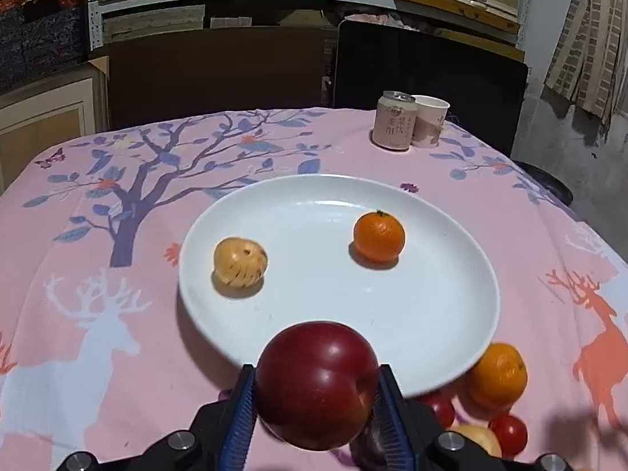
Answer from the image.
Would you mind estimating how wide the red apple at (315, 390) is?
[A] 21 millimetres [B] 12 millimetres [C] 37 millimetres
C
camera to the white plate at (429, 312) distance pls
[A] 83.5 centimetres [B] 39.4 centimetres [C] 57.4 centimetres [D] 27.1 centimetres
D
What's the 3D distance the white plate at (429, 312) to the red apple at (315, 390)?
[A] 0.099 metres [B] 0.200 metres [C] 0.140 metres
B
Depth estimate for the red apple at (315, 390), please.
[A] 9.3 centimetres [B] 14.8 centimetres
A
